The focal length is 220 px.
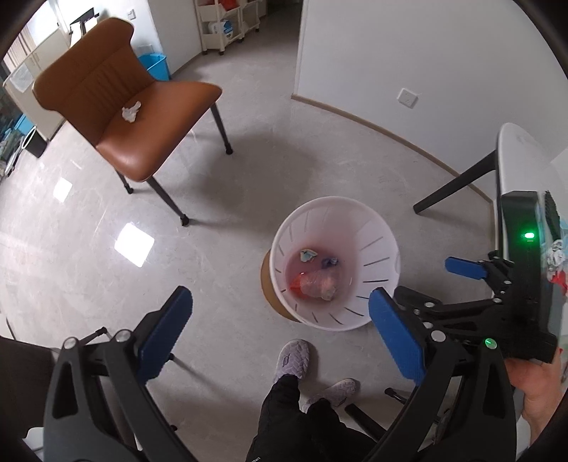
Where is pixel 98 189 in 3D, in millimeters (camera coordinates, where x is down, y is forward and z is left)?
(-265, 1006, 1147)

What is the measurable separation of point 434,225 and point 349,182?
22.03 inches

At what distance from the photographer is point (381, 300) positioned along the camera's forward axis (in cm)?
9.7

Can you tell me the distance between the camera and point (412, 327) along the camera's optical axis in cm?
7.2

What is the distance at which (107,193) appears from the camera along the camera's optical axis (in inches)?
39.40

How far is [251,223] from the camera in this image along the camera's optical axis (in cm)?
97.4

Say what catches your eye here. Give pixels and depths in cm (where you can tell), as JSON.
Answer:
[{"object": "pale grey floor", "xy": [89, 270]}, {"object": "brown leather chair", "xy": [117, 107], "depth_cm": 58.9}]

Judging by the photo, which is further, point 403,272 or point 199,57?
point 199,57

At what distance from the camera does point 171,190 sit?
101.4 cm

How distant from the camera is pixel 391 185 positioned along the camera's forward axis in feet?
3.50

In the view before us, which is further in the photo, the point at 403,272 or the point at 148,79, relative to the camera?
the point at 403,272

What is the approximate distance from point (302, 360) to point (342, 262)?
17.93 inches

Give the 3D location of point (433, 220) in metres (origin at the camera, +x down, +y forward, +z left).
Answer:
(-0.065, 1.019, -0.874)

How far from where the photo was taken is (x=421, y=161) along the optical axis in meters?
1.14

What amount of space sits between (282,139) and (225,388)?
1.27 meters

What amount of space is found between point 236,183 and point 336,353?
2.978 feet

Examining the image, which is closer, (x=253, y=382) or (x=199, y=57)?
(x=253, y=382)

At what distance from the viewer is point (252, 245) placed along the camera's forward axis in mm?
945
